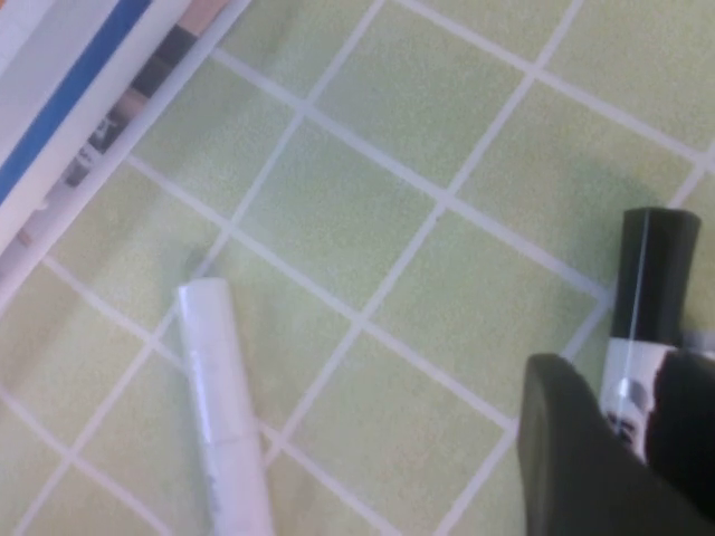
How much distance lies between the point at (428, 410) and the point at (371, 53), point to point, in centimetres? About 10.0 cm.
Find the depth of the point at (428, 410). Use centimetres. About 17.6 cm.
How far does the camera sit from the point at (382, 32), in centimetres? About 19.1 cm.
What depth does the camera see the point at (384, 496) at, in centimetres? About 17.7 cm.
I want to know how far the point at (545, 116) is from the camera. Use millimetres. About 177 mm.
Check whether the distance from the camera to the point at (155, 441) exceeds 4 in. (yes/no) Yes.
